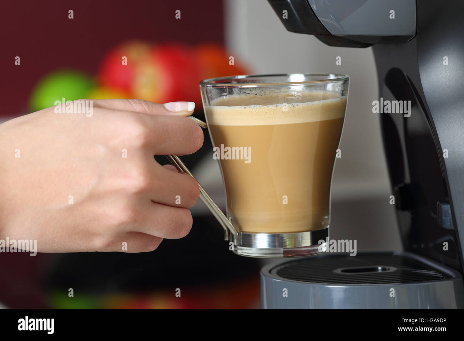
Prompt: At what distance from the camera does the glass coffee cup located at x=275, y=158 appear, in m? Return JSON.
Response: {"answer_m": 0.384}

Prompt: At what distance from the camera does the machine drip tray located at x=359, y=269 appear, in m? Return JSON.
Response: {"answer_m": 0.409}

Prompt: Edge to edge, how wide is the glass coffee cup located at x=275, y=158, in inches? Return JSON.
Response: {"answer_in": 3.3}

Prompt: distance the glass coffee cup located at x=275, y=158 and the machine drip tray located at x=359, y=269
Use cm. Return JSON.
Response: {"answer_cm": 7.9}

